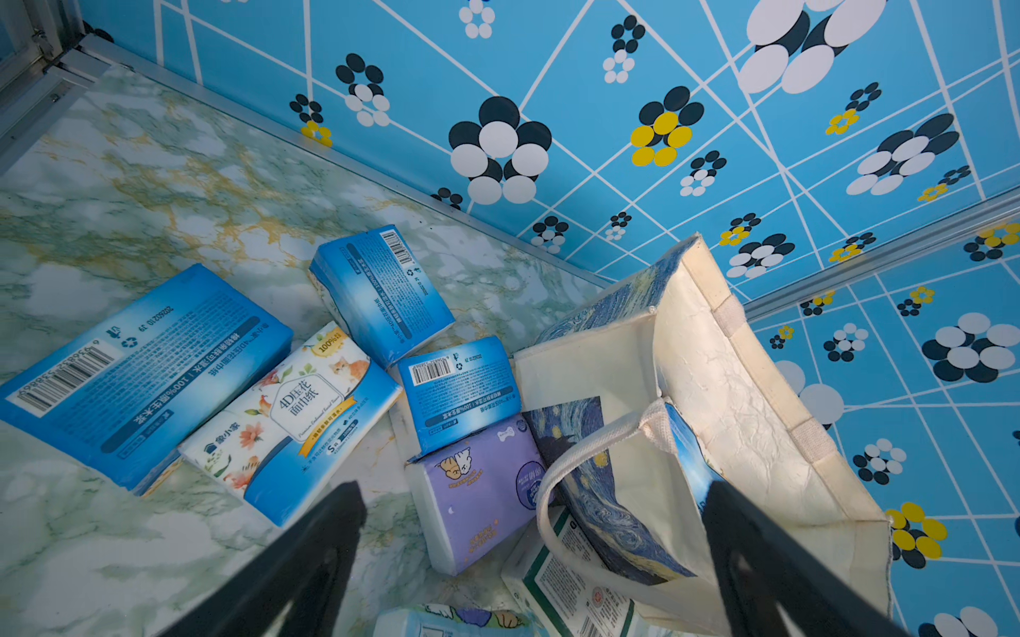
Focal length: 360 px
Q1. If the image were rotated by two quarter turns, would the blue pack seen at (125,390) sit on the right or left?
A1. right

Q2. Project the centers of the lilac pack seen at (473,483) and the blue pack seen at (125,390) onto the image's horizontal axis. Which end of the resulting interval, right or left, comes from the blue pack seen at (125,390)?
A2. left

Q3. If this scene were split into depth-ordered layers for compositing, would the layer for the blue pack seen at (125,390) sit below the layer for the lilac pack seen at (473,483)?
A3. no

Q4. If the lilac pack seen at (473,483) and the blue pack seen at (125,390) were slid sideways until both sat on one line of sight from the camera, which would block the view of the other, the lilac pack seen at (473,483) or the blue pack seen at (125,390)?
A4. the blue pack

